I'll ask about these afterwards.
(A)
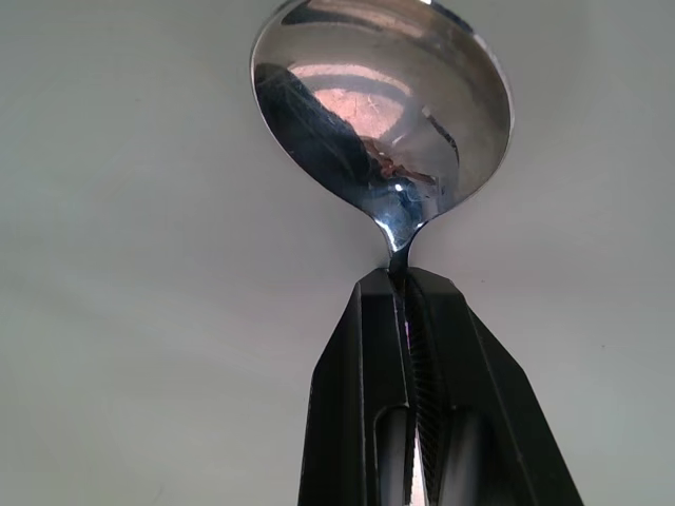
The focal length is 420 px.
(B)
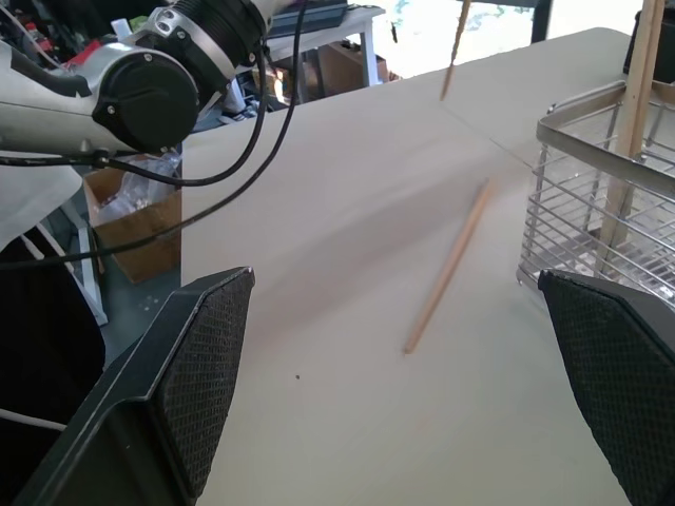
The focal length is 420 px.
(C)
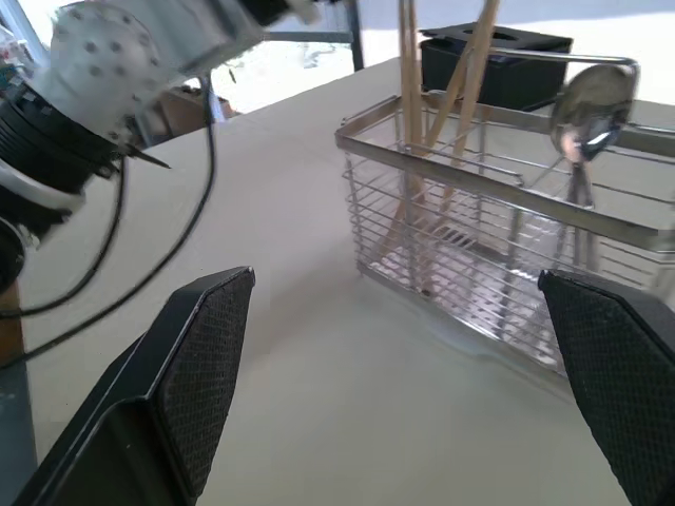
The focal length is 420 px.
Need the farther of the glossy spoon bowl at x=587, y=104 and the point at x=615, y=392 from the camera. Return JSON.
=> {"result": "glossy spoon bowl at x=587, y=104"}
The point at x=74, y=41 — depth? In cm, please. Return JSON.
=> {"result_cm": 20.6}
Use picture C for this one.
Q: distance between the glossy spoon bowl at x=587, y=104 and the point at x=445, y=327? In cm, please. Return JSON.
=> {"result_cm": 18.1}
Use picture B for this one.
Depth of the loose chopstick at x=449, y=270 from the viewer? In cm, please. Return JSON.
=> {"result_cm": 35.4}
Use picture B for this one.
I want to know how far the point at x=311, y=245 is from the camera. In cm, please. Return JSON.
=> {"result_cm": 41.1}
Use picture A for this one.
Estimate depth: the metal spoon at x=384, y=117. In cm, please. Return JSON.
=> {"result_cm": 8.5}
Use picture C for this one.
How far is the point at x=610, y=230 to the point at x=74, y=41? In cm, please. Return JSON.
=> {"result_cm": 26.9}
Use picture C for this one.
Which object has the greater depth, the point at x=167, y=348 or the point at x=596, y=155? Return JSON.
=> {"result": "point at x=596, y=155"}
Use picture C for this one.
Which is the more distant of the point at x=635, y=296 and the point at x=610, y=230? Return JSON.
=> {"result": "point at x=610, y=230"}
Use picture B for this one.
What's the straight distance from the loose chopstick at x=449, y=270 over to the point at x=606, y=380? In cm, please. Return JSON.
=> {"result_cm": 28.3}
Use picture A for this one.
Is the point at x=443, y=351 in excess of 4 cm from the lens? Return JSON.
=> {"result": true}
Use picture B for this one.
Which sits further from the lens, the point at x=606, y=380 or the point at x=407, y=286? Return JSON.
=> {"result": "point at x=407, y=286"}
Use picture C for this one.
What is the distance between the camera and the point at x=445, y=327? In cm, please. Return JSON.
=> {"result_cm": 31.3}
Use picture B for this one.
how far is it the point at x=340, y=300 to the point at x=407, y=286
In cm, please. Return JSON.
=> {"result_cm": 5.8}
